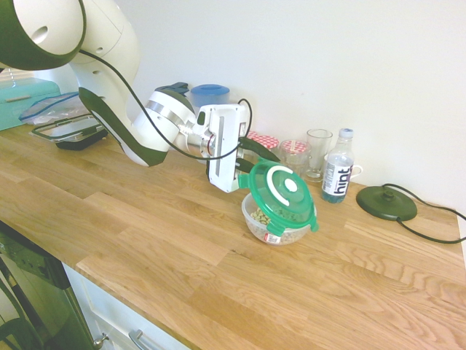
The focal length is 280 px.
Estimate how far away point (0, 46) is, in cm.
23.9
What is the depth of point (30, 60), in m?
0.26
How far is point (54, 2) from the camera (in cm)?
25.8
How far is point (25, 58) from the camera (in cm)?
25.9
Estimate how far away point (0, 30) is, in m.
0.23
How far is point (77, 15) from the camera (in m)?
0.35
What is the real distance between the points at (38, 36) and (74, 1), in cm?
12.3
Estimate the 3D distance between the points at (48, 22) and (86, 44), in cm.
12.9
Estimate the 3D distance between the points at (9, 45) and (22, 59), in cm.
1.9
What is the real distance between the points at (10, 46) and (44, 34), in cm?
3.0
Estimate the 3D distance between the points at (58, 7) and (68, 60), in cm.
14.5
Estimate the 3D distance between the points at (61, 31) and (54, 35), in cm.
1.0
